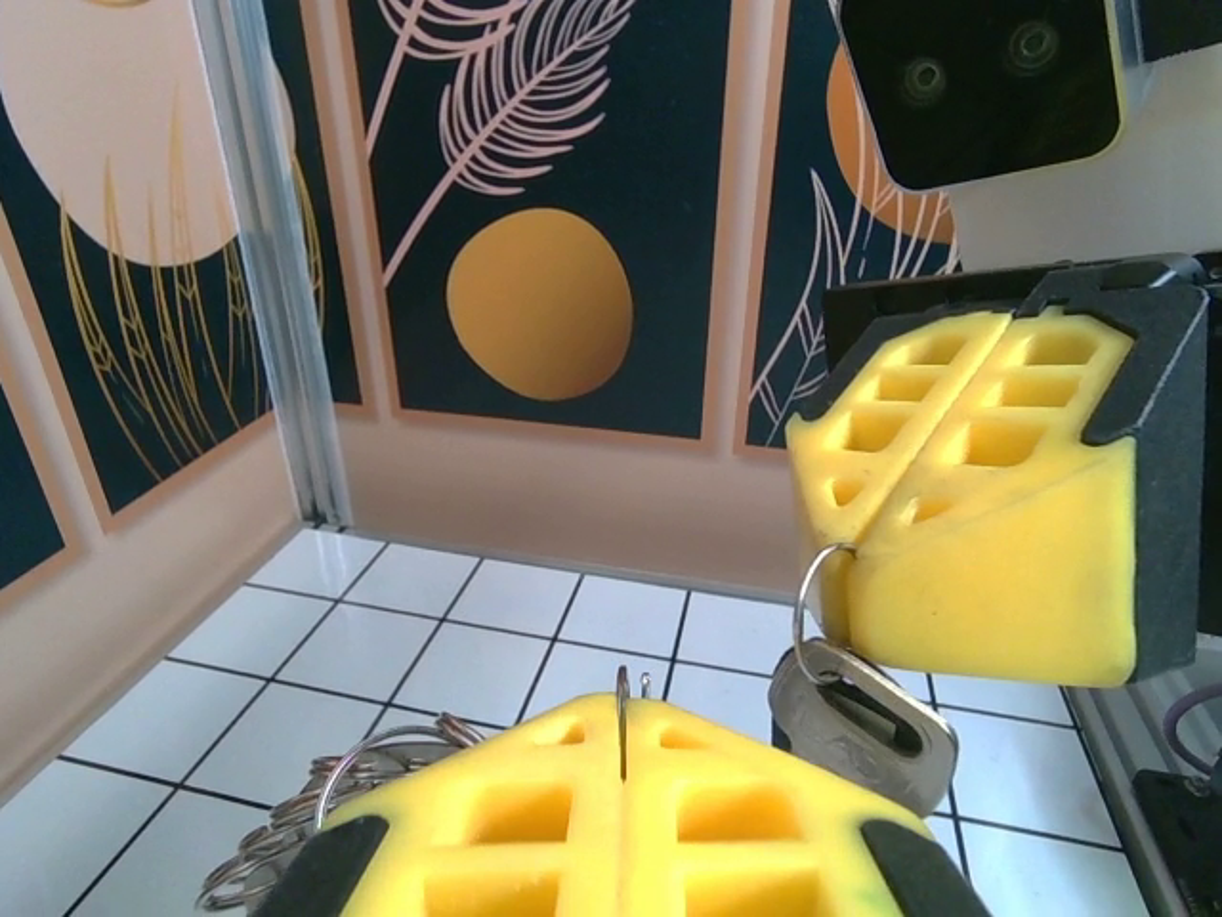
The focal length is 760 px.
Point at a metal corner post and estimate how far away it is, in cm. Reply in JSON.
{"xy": [231, 27], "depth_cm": 60.9}
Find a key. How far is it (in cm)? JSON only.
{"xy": [854, 725], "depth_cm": 9.8}
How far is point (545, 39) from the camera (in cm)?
58.7
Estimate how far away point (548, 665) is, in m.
0.605
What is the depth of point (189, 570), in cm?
66.9
